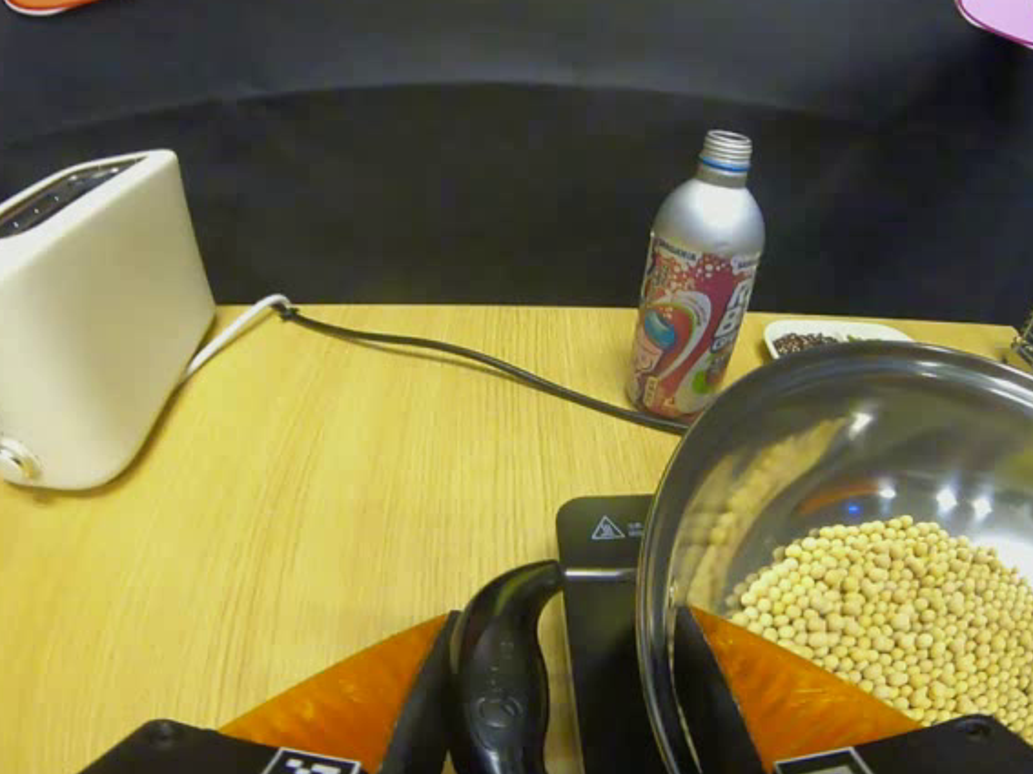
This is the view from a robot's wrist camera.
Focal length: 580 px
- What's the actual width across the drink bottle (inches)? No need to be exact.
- 2 inches
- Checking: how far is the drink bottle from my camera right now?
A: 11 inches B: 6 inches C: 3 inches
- A: 11 inches
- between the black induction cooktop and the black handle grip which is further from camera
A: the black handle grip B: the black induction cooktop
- B: the black induction cooktop
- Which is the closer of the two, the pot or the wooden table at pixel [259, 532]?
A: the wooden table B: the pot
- B: the pot
